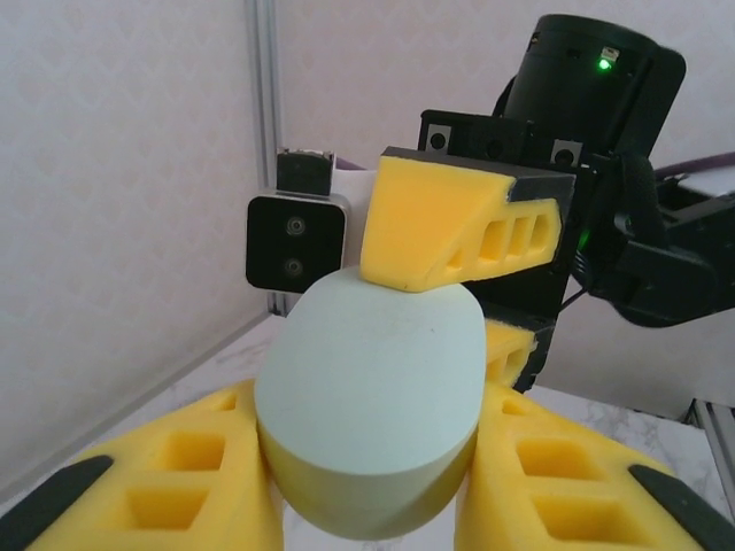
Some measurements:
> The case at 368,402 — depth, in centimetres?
6.9 cm
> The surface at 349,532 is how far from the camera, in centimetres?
6.9 cm
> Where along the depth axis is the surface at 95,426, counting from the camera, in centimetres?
58.6 cm
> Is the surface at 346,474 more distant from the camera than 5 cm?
yes
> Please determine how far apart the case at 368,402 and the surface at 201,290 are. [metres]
0.717 m
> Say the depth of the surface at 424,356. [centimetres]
7.6 cm
